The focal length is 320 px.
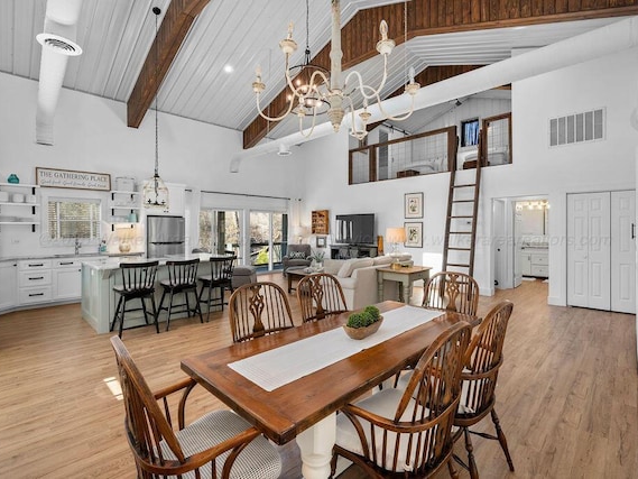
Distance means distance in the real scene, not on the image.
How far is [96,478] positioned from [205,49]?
593 cm

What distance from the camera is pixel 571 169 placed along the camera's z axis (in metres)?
5.32

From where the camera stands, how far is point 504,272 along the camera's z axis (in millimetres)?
6941

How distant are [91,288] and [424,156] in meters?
7.76

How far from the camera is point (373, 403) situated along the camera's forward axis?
5.35ft

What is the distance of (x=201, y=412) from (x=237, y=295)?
1064 mm

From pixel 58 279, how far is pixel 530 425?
7.02 meters

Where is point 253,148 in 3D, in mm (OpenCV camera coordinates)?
(-1585, -2219, 7940)

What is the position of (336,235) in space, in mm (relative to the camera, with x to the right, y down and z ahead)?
(528, -131, 9446)

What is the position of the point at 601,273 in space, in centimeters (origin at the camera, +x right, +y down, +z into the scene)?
(452, 54, 510)

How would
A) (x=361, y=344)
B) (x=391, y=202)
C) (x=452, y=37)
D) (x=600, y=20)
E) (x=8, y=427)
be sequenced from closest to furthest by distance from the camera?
(x=361, y=344) < (x=8, y=427) < (x=600, y=20) < (x=452, y=37) < (x=391, y=202)

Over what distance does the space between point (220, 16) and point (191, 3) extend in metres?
1.13

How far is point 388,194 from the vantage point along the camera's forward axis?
26.9 ft

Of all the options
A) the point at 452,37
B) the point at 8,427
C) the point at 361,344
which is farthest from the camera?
the point at 452,37

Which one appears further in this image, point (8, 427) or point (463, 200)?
point (463, 200)

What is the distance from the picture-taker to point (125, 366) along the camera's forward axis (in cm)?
102

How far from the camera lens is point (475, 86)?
3973 mm

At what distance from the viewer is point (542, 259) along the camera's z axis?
8.10m

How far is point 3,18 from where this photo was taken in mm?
4388

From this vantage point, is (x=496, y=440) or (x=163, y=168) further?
(x=163, y=168)

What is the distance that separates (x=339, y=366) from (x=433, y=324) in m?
0.88

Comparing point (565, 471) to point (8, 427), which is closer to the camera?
point (565, 471)

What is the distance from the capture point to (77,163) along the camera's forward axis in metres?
6.19
